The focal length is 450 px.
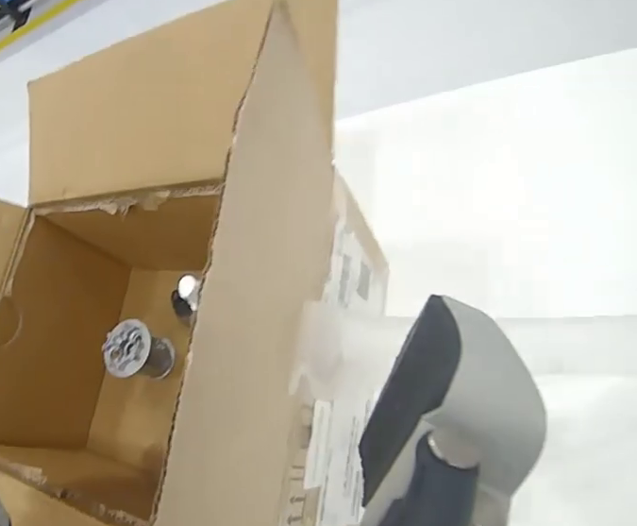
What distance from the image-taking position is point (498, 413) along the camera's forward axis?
85 mm

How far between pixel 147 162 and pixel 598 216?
333 mm

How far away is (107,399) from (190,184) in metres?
0.294

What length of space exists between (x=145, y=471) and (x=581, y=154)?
1.530 feet

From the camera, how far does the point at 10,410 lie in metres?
0.363

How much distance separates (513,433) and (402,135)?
1.326ft

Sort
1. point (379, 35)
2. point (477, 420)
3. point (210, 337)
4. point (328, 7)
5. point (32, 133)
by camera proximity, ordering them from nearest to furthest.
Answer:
point (477, 420) < point (210, 337) < point (328, 7) < point (32, 133) < point (379, 35)

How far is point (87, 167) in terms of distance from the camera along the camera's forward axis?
0.352 meters

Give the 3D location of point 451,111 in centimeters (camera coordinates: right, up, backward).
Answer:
(11.7, 13.2, -45.1)

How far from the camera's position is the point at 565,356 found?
35.3cm

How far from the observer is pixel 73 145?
35.9 centimetres

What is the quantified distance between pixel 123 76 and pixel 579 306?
376 mm

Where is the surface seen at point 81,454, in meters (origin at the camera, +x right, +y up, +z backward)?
(-0.237, -0.199, -0.415)

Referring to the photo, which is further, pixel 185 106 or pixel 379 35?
pixel 379 35

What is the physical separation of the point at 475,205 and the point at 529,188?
0.040 metres

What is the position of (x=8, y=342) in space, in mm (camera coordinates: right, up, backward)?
(-283, -77, -365)

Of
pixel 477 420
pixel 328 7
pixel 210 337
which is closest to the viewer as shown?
pixel 477 420

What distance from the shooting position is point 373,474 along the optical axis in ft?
0.306

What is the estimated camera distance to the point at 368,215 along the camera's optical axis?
1.450 feet

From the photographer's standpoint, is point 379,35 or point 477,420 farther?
point 379,35

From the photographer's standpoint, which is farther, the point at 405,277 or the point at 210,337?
the point at 405,277

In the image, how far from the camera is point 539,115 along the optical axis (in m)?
0.420

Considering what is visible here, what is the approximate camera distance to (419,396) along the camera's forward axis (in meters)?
0.092
